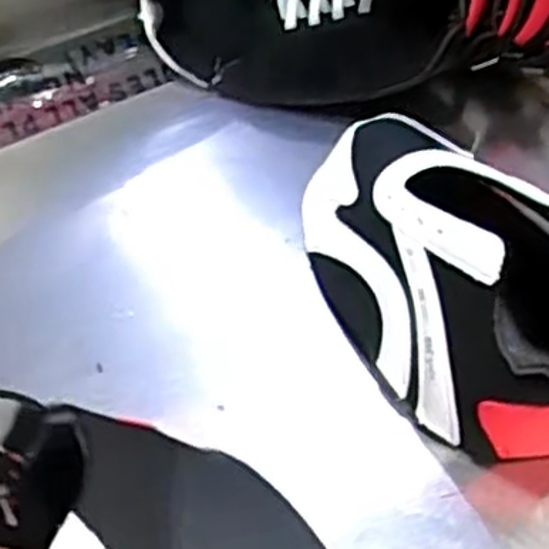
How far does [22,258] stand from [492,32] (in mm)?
282

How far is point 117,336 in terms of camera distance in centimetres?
44.8

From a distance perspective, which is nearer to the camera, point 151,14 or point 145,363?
point 145,363

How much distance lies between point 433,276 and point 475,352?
0.04 metres

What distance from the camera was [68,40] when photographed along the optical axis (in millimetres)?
580

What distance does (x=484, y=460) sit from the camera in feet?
1.29

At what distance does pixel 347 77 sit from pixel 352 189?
0.11m

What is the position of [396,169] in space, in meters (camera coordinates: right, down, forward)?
(0.059, -0.051, 0.448)

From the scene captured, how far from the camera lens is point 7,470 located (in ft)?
1.04

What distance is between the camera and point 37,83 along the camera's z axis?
1.812ft

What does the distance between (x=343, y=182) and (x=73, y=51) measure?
215 millimetres

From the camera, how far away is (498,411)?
36.5cm

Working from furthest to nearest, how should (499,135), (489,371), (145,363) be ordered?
1. (499,135)
2. (145,363)
3. (489,371)

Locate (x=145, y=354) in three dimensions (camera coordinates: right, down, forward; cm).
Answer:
(-6.1, 3.8, 44.5)

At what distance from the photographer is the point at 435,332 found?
1.269 ft

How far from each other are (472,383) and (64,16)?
361 mm

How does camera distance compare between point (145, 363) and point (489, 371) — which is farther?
point (145, 363)

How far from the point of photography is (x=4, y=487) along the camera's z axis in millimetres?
318

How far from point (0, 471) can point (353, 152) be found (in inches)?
9.72

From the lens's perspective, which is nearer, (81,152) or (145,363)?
(145,363)

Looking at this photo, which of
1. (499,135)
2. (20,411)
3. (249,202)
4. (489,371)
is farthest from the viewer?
(499,135)

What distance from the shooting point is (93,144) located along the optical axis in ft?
1.77

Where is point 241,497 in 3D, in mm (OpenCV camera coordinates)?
(-11, 74, 311)
